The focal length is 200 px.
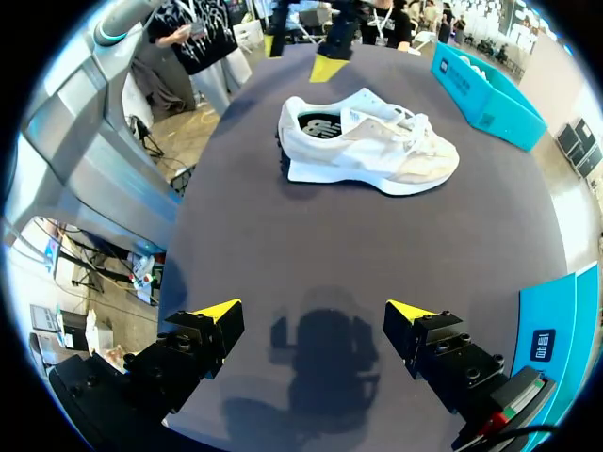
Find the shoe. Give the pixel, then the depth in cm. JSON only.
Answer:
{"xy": [367, 141], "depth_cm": 22.2}

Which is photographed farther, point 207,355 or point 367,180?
point 367,180

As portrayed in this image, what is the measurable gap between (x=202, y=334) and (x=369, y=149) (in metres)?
0.249

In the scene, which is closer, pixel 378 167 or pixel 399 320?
pixel 399 320

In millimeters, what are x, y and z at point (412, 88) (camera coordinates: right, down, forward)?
(276, -407, 401)

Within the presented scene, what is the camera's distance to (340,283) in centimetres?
24.6

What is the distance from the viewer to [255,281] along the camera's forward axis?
25.6cm

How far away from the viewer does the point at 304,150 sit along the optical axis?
0.237m

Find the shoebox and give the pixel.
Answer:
(556,349)

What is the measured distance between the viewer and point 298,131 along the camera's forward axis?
0.726 ft

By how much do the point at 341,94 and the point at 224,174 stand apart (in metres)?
0.329

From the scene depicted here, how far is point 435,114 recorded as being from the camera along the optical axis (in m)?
0.354

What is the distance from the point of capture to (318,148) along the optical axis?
0.751 feet

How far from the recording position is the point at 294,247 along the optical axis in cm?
26.9

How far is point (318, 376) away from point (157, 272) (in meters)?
0.933

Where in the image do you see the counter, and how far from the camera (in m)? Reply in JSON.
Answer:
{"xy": [284, 236], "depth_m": 0.275}

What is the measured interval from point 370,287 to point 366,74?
57.2 centimetres

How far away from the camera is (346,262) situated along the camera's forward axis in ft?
0.839

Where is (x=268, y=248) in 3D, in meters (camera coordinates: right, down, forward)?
(-0.064, 0.023, 0.272)

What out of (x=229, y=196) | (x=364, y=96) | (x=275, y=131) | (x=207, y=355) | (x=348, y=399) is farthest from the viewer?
(x=275, y=131)
